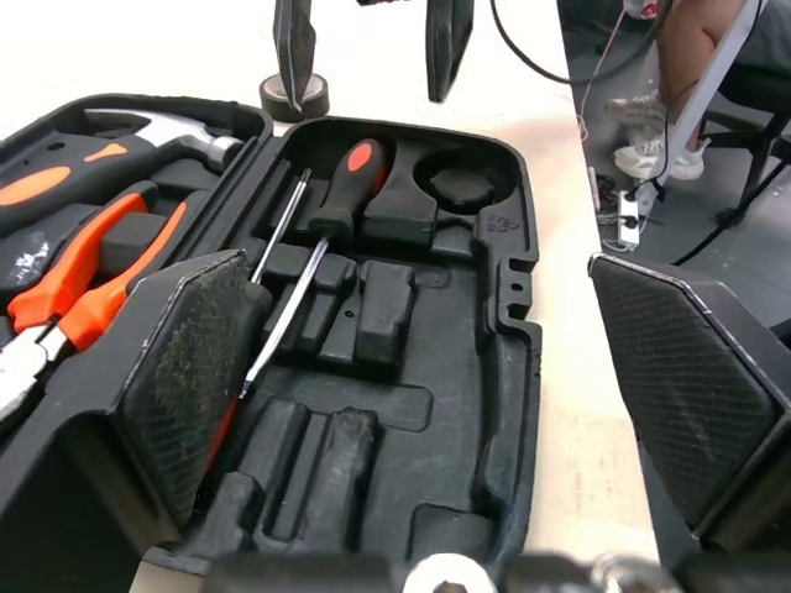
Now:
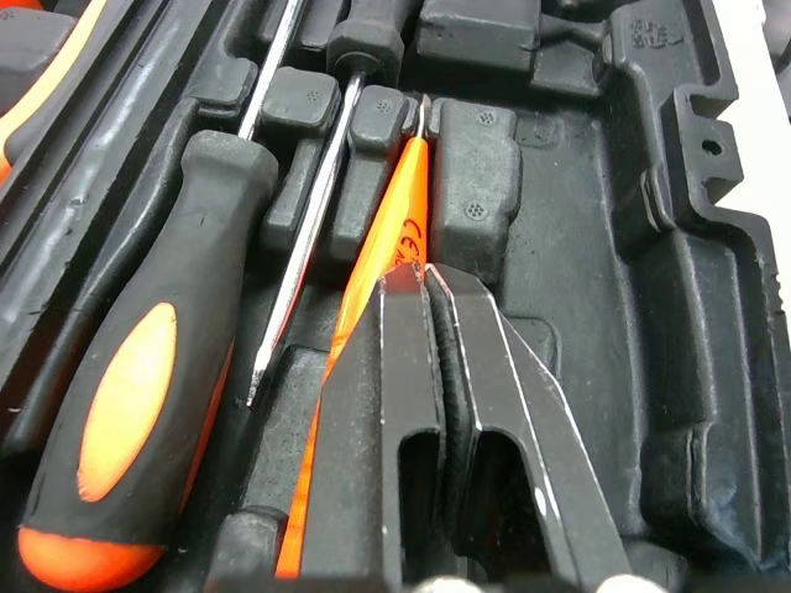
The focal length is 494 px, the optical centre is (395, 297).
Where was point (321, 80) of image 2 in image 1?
[302, 250]
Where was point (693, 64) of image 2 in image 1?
[522, 240]
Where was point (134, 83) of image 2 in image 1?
[197, 253]
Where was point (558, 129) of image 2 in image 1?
[449, 276]
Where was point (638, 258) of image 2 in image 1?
[485, 352]
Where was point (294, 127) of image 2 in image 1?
[283, 277]
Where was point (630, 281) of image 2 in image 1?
[481, 366]
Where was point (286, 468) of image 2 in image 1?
[261, 460]
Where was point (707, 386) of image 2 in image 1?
[500, 416]
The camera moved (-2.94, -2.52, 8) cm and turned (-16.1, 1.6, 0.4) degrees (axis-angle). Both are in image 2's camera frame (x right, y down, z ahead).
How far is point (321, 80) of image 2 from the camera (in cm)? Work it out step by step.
In image 1: (302, 250)
Lens distortion: small
Without the rotation = (302, 250) rotated by (16.1, -1.6, -0.4) degrees = (280, 102)
Shift in x = 280 − 321 = -41 px
Pixels from centre = 280 − 395 = -115 px
Depth = (focal length × move right − pixels from centre × move ahead) / shift = (494 × (-2.94) − (-115) × 8) / (-41) = (-1452.36 − (-920)) / (-41) = -532.36 / (-41) = 13.0 cm
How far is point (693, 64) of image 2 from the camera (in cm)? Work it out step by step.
In image 1: (522, 240)
Lens distortion: small
Without the rotation = (522, 240) rotated by (16.1, -1.6, -0.4) degrees = (515, 91)
Shift in x = 515 − 693 = -178 px
Pixels from centre = 515 − 395 = 120 px
Depth = (focal length × move right − pixels from centre × move ahead) / shift = (494 × (-2.94) − 120 × 8) / (-178) = (-1452.36 − 960) / (-178) = -2412.36 / (-178) = 13.6 cm
